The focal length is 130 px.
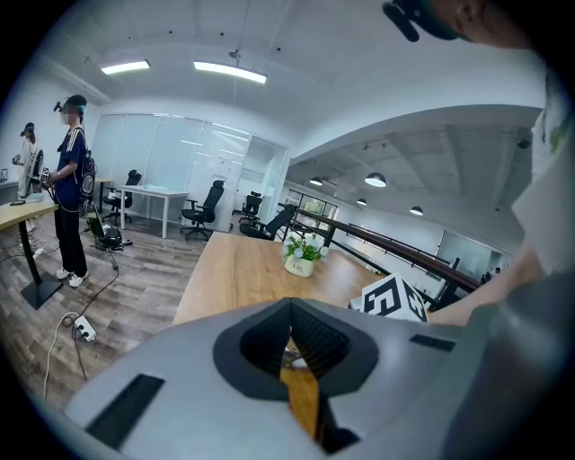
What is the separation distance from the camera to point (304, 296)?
1.414 feet

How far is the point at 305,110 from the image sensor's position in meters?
2.557

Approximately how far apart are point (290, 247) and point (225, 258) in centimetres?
26.9

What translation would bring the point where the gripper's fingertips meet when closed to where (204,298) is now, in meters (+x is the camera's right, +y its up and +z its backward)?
(-0.218, -0.123, -0.187)

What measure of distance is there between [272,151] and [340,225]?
3043 mm

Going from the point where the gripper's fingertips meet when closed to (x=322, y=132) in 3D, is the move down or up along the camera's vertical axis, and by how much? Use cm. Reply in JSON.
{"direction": "up", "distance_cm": 175.2}

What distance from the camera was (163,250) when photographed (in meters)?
1.540

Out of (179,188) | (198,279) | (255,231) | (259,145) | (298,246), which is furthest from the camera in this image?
(259,145)

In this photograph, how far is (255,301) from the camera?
0.349 metres

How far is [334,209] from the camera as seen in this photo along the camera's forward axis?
5.643 meters

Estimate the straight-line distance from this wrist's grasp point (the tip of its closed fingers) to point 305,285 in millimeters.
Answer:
424

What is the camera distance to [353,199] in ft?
17.981

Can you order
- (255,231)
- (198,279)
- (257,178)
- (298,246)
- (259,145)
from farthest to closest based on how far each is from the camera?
(257,178) → (259,145) → (255,231) → (298,246) → (198,279)

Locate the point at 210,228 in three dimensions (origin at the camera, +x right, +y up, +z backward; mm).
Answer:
(-1791, 36, -2980)

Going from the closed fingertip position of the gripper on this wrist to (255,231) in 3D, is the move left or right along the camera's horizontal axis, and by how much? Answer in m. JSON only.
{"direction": "left", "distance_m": 0.499}

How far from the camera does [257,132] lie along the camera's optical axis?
2630 mm

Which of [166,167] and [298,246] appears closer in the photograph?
[298,246]

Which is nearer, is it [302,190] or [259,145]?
[259,145]

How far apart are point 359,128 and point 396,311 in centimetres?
193.6

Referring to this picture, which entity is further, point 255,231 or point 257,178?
point 257,178

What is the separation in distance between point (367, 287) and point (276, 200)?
3.214m

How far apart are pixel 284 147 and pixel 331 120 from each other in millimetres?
1383

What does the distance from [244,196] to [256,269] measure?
3.998 m

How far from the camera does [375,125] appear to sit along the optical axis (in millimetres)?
1120

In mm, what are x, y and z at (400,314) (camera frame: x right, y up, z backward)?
(116, -86, -100)

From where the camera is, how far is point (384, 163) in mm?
3236

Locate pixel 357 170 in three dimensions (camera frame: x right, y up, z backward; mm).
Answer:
(2482, 2104, -4218)
